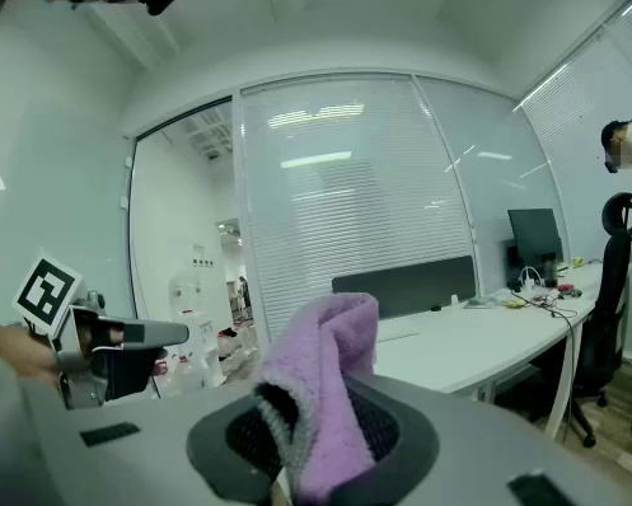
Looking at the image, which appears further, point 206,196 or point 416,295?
point 206,196

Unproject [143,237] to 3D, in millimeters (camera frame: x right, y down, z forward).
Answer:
(-1627, -194, 1467)

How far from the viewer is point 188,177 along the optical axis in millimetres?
2409

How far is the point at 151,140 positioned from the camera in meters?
1.659

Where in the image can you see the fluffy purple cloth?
[328,371]

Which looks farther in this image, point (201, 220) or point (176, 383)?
point (201, 220)

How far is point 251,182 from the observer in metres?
1.043

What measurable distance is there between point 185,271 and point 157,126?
1452 mm

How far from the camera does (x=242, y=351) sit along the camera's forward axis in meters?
2.608

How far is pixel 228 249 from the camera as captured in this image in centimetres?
319.9

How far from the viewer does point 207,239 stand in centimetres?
271.6

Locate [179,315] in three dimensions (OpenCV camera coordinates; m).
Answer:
(-1.407, 0.619, 1.669)

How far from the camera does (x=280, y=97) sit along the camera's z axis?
112.7cm

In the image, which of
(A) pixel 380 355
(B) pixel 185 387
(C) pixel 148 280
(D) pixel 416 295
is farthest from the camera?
(C) pixel 148 280

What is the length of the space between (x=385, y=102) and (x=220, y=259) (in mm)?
3016

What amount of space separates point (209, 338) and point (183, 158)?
2.446m

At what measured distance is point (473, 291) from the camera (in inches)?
35.29

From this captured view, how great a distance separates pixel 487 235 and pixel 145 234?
2726mm
